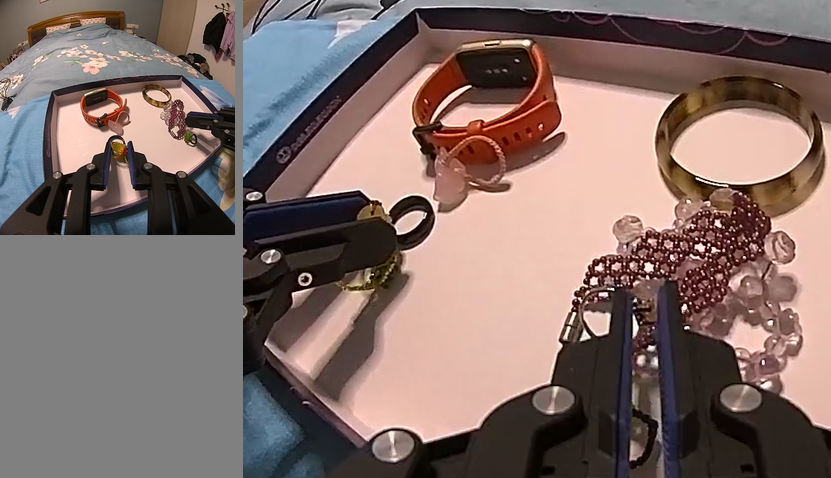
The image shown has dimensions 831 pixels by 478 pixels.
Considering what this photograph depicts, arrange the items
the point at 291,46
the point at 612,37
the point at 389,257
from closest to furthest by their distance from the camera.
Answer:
the point at 389,257 → the point at 612,37 → the point at 291,46

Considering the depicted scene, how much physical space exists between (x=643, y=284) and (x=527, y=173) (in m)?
0.07

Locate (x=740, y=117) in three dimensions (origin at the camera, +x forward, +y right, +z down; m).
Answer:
(0.182, 0.078, -0.047)

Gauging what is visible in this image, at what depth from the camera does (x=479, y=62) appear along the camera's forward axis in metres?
0.23

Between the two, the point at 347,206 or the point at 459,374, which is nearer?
the point at 459,374

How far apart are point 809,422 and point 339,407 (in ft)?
0.50

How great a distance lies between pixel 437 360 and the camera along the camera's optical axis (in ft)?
0.55

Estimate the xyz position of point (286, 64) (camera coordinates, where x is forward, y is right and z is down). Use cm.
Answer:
(36.1, -20.8, -13.0)

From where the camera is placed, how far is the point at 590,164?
19.5 centimetres

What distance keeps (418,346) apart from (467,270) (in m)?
0.03

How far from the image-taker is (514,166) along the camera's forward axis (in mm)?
207

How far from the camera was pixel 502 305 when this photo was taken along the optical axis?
0.563 ft

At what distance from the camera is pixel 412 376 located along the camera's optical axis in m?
0.17

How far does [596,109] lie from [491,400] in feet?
0.41

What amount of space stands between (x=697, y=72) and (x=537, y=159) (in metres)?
0.07

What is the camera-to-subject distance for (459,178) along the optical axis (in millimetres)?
206

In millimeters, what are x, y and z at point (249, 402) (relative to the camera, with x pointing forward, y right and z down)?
(182, -122, 70)

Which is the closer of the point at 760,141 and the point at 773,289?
the point at 773,289

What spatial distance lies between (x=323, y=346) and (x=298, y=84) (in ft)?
0.68

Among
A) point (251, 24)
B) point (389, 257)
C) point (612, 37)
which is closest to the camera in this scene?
point (389, 257)

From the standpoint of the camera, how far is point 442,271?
18.8 cm

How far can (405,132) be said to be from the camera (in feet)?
0.82

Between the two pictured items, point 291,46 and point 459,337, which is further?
point 291,46
